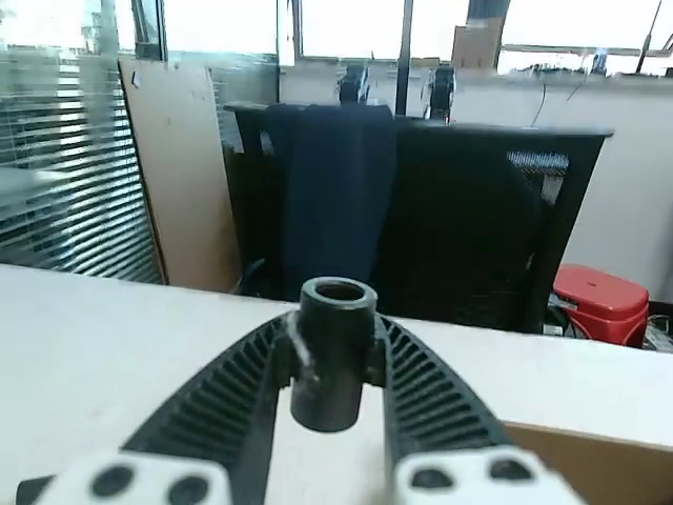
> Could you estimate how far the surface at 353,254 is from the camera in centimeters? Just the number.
54.9
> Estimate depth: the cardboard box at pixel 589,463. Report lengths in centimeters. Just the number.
27.7
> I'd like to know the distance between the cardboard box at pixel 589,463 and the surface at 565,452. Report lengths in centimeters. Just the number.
1.5
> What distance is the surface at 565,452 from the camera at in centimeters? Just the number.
27.7
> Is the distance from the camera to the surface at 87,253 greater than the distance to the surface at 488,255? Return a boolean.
true
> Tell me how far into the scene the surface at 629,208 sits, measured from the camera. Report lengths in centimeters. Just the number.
212.1
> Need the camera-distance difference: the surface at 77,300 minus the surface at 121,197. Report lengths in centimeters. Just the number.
-65.6
